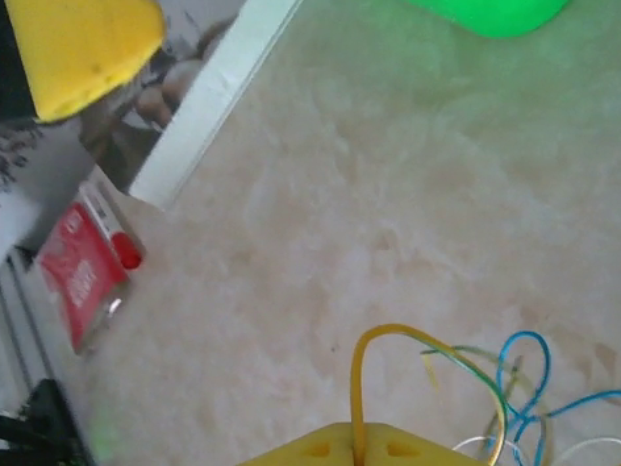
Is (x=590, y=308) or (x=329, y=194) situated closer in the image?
(x=590, y=308)

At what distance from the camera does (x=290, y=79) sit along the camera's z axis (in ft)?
1.335

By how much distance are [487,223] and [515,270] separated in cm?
3.0

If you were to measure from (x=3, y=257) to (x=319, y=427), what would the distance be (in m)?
0.503

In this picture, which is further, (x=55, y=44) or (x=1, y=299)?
(x=1, y=299)

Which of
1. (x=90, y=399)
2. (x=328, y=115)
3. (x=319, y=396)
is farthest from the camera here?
(x=90, y=399)

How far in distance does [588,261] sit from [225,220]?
0.845 feet

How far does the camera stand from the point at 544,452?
210 mm

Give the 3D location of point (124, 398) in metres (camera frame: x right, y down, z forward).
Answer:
(-0.142, 0.127, 0.402)

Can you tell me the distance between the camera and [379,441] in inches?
3.16

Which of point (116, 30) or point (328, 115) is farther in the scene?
point (328, 115)

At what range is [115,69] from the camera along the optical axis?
0.712ft

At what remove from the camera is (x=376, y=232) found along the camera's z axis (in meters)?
0.306

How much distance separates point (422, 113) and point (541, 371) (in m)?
0.167

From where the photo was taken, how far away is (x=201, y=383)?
0.354 meters

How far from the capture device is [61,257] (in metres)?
0.522

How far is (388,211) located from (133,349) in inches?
9.47

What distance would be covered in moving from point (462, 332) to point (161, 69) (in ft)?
1.126

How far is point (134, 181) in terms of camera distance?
0.422m

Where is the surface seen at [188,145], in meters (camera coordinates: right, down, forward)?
(-0.098, -0.071, 0.434)

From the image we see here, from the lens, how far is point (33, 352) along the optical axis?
51.5 cm

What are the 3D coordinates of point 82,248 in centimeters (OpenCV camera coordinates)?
(-21.3, 1.5, 50.2)

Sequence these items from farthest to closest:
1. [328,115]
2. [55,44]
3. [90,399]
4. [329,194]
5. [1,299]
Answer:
[1,299] → [90,399] → [328,115] → [329,194] → [55,44]
